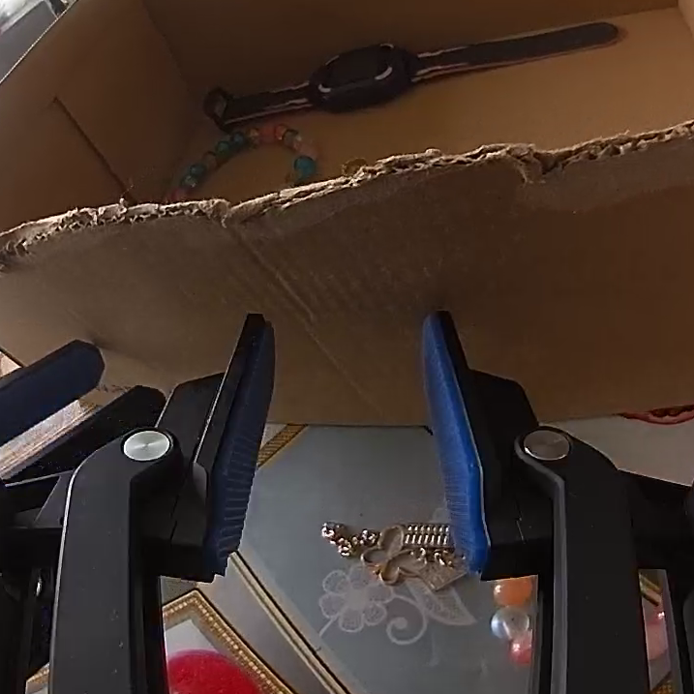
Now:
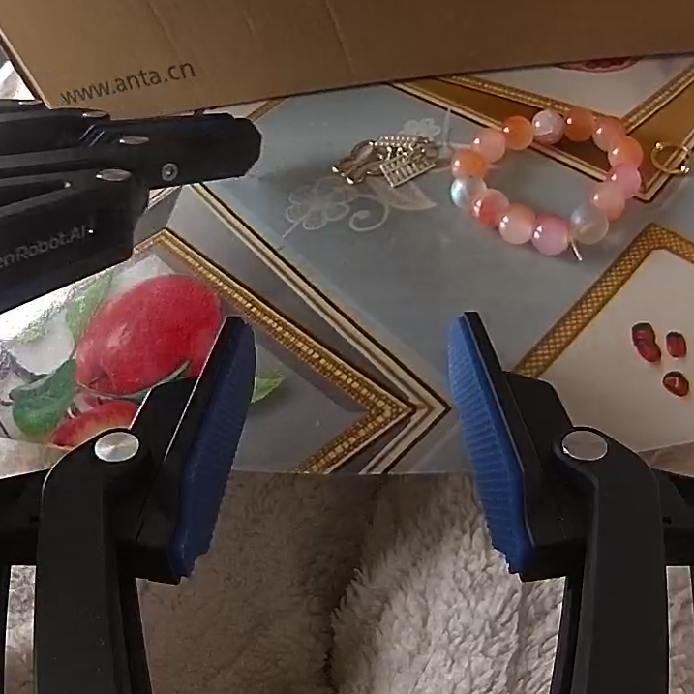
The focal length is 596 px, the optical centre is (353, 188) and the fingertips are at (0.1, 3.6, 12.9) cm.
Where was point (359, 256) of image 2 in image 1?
[401, 671]
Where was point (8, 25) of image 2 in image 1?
out of view
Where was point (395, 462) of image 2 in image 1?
out of view
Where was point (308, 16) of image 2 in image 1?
[316, 382]
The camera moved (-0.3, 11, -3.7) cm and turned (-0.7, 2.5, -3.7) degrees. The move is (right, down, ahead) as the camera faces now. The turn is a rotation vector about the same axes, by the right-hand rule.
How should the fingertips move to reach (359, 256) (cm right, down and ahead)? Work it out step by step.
In image 1: (401, 671)
Lens distortion: too large to triangulate
Depth by eye ≈ 15.9 cm
Right of the camera = (x − centre x) × depth ÷ focal length = (359 − 353) × 15.9 ÷ 596 = 0.2 cm
Down from the camera = (y − centre y) × depth ÷ focal length = (256 − 188) × 15.9 ÷ 596 = 1.8 cm
Offset = (right, down, depth) − fingertips = (0.2, 1.8, 15.9) − (0.1, 3.6, 12.9) = (0.1, -1.8, 3.0) cm
Between the fingers? no
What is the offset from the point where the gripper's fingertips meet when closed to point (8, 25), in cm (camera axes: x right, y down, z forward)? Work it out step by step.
In image 1: out of view, so can't triangulate
Depth by eye ≈ 22.0 cm
Right of the camera ≈ -15.0 cm
Down from the camera ≈ -7.1 cm
Offset = (right, down, depth) − fingertips = (-15.0, -7.1, 22.0) − (0.1, 3.6, 12.9) = (-15.1, -10.7, 9.1) cm
Between the fingers? no
